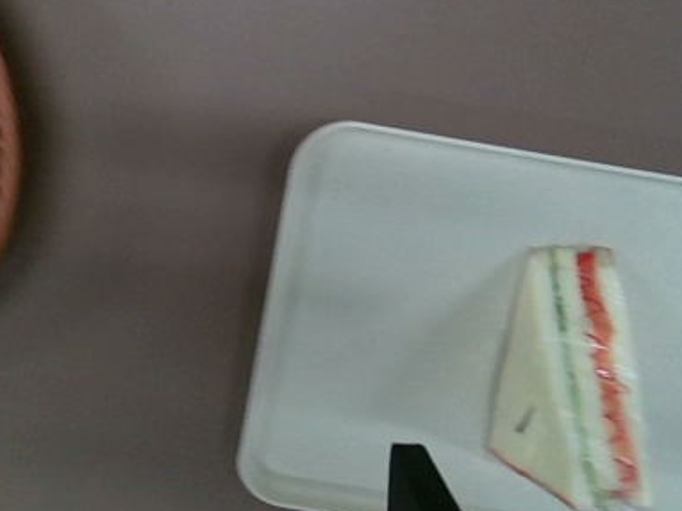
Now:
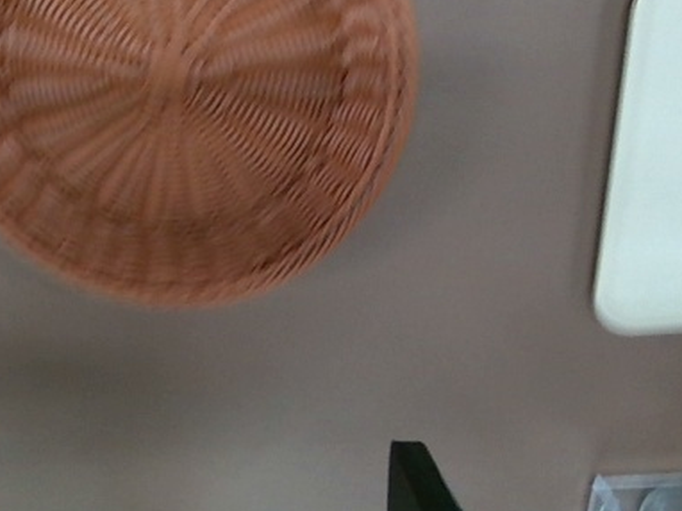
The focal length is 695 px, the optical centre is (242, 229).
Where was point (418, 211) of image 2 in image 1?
[63, 322]
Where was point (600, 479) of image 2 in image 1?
out of view
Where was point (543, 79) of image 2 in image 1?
[202, 215]
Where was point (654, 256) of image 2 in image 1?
[310, 429]
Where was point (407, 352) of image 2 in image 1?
[44, 469]
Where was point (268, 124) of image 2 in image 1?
out of view
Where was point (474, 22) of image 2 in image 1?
[132, 139]
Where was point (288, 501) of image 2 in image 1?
out of view
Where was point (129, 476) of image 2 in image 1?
out of view
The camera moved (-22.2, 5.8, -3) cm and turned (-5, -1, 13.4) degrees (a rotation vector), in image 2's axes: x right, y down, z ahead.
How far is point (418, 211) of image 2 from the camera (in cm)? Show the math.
Match in image 1: (63, 322)
Lens distortion: small
Corrected for the turn = (63, 322) rotated by (5, 1, -13.4) degrees = (97, 298)
Parallax in x = 97 - 418 = -321 px
Pixels from centre = 97 - 242 = -145 px
Depth = (focal length * move right - pixels from centre * move ahead) / parallax = (695 * (-22.2) - (-145) * (-3)) / (-321) = (-15429 - 435) / (-321) = -15864 / (-321) = 49.4 cm
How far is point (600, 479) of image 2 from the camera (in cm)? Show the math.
Match in image 1: out of view, so can't triangulate
Depth: about 58.4 cm
